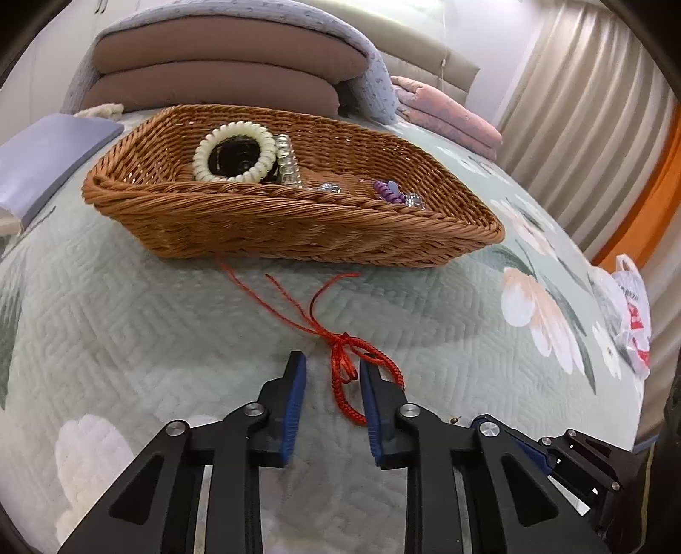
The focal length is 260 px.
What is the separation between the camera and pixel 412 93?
95.1cm

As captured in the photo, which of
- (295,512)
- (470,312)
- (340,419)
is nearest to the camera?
(295,512)

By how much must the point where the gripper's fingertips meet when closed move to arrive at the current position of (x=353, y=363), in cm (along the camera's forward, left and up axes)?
(0.6, -1.0, -0.3)

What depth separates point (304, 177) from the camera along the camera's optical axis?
0.239 meters

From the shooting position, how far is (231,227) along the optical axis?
12.3 centimetres

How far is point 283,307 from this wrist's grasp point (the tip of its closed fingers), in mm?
42

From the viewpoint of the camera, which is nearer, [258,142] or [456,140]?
[258,142]

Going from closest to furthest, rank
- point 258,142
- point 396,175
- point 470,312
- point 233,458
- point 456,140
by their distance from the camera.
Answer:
1. point 233,458
2. point 258,142
3. point 470,312
4. point 396,175
5. point 456,140

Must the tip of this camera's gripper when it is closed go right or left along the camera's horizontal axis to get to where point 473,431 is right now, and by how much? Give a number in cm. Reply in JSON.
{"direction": "right", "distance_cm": 4.5}

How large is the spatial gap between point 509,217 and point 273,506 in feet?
1.974

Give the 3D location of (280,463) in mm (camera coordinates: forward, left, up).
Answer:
(67, 17, -52)

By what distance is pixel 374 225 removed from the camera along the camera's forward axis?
125 millimetres

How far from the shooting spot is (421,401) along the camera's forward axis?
13.3 centimetres

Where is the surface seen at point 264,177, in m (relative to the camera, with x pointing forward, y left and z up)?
(0.149, 0.044, 0.071)

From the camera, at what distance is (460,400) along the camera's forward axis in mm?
140

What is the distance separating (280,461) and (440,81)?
2.040m

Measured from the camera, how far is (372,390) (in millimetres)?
93

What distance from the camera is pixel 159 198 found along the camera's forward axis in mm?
83

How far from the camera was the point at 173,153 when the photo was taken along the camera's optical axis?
0.603ft

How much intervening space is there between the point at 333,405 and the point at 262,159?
143 mm

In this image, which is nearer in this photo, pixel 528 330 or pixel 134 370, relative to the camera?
pixel 134 370

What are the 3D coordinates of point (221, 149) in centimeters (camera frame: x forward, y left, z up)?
(14.5, 7.6, 9.4)

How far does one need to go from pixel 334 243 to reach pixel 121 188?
120 mm

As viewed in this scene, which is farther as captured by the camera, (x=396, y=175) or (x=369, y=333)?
(x=396, y=175)

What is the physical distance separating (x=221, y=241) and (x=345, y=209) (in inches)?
2.79

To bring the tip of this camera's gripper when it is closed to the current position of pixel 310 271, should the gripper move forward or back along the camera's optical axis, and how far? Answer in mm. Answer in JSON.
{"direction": "forward", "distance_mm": 40}

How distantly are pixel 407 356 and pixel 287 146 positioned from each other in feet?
0.494
